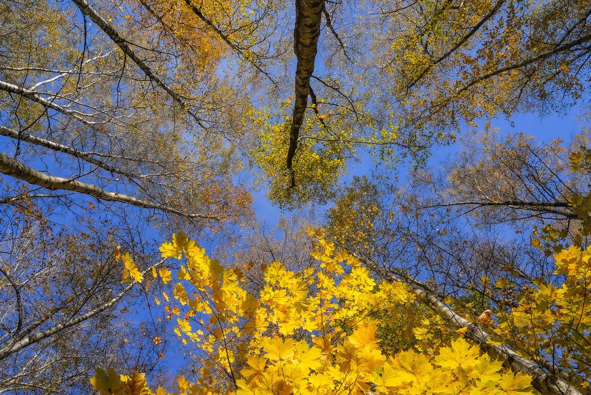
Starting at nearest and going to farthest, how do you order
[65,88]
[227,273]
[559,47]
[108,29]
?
1. [227,273]
2. [108,29]
3. [559,47]
4. [65,88]

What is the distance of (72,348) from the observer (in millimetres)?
5086

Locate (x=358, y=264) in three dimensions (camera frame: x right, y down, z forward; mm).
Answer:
(758, 813, 2807)

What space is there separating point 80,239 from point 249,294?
19.0 ft

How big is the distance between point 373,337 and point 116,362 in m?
7.34

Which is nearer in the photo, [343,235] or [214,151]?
[343,235]

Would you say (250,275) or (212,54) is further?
(250,275)

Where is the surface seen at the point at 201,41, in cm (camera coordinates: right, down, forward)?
(-214, -353, 508)

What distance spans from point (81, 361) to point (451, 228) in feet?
28.8

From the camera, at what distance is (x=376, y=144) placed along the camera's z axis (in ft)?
20.2

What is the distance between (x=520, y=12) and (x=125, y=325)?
476 inches

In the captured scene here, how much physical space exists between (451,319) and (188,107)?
6.38 meters

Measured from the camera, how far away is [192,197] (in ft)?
21.5

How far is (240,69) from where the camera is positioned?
606 centimetres

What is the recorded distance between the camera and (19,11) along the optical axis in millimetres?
4436

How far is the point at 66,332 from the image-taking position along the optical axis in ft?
15.8

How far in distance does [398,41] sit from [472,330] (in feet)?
21.0

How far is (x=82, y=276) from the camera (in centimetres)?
433

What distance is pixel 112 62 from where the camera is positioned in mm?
6757

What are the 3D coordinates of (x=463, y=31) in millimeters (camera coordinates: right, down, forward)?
(3796, -3765, 5300)

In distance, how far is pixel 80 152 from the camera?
13.9ft

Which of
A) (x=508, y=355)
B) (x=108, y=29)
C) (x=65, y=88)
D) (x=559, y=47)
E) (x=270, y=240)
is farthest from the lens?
(x=270, y=240)

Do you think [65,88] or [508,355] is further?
[65,88]
